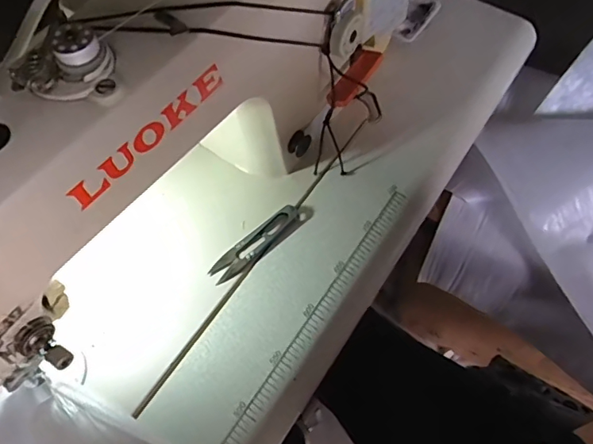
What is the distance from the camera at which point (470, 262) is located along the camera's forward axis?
75.1cm

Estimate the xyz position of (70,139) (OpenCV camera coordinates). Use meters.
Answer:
(-0.126, -0.046, 0.287)

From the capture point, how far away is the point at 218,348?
449 millimetres

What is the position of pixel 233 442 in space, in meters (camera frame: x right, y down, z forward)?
(-0.050, 0.179, 0.409)

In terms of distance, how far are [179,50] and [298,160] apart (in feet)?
0.716

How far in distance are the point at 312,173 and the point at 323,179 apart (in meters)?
0.013

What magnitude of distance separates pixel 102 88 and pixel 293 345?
0.858 ft

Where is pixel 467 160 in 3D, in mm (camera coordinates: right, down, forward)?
(247, -89, 705)

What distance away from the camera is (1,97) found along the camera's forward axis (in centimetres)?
30.0

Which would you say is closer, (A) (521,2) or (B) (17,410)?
(B) (17,410)

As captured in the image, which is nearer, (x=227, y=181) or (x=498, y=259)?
(x=227, y=181)

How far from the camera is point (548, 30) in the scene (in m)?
0.788

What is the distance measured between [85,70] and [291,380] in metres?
0.286

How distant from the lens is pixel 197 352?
448 millimetres

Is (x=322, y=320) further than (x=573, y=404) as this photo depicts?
No

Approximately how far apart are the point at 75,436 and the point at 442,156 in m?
0.455

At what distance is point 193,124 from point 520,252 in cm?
52.1

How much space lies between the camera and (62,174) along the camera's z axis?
289 mm

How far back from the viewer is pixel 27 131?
288mm

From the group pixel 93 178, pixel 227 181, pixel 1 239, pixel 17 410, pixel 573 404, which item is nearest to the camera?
pixel 1 239

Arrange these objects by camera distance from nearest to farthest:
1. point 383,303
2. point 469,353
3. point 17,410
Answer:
point 17,410
point 469,353
point 383,303

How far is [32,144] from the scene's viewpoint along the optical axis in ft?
0.935

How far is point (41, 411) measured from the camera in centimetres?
42.2
